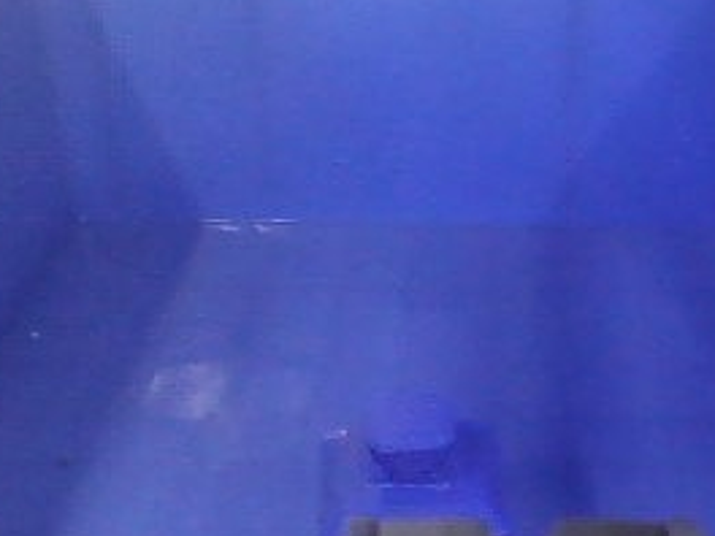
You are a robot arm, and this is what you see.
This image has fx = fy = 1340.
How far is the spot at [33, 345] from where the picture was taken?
Looks like 20.7 in.
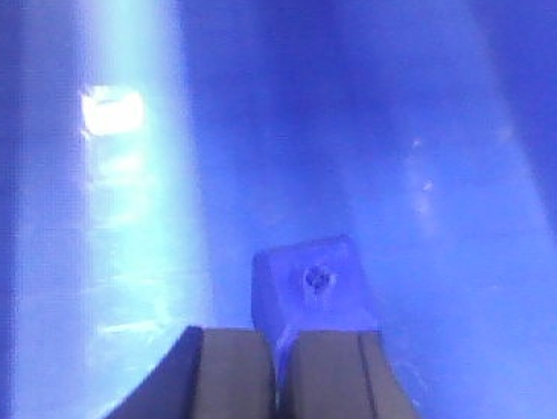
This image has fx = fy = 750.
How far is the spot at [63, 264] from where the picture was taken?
Looks like 15.3 in.
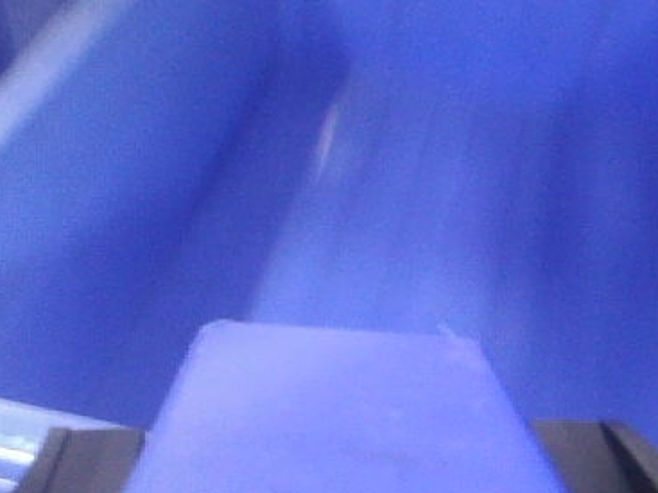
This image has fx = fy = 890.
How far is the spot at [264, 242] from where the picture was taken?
Looks like 20.4 in.
